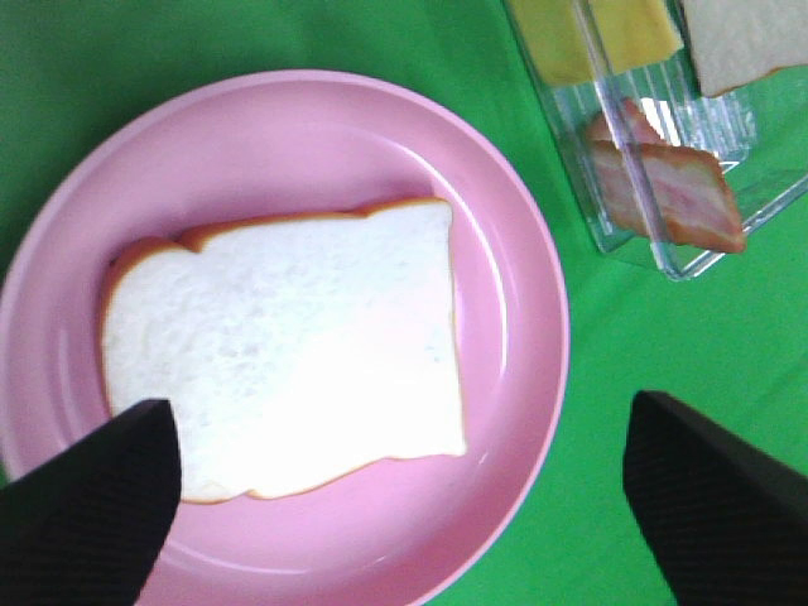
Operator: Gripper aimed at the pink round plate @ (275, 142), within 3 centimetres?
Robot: No.
